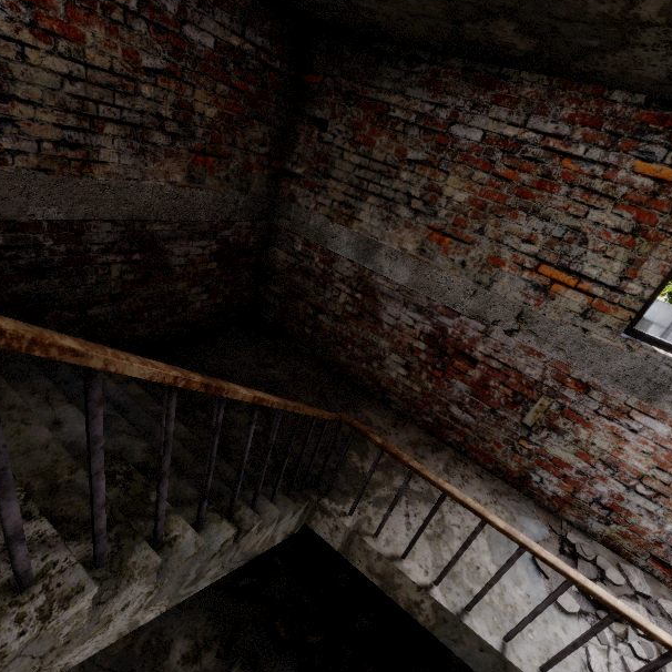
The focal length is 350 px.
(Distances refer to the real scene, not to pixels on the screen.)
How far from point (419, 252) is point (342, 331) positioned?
4.27ft

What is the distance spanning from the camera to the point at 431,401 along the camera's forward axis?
3.82 meters

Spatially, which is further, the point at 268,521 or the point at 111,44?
the point at 111,44

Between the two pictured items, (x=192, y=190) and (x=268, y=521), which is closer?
(x=268, y=521)

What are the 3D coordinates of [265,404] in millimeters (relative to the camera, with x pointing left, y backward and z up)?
(293, -1486, -285)

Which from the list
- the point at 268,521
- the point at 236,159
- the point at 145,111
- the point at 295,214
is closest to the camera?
the point at 268,521

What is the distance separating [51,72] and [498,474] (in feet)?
15.7

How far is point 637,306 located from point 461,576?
95.5 inches

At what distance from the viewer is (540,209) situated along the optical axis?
2.85 meters

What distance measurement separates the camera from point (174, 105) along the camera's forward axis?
286cm

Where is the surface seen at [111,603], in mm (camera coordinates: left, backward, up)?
(686, -1090, -819)

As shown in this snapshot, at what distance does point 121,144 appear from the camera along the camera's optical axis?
2.69 m

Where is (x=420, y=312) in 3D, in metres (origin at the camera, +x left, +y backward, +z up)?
(-0.87, -3.62, 0.24)

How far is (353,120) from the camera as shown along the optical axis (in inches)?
138

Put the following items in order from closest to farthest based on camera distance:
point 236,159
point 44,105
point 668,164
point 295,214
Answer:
point 44,105 → point 668,164 → point 236,159 → point 295,214

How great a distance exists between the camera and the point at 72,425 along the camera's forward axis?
173cm

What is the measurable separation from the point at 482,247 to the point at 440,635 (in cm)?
303

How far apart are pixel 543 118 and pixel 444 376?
7.69ft

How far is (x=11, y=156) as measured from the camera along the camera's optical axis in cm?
224

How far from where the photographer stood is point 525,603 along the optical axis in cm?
256

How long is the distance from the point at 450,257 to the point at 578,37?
1.68 meters

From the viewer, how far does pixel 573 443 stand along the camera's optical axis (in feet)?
10.4

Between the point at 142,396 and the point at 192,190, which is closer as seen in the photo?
the point at 142,396
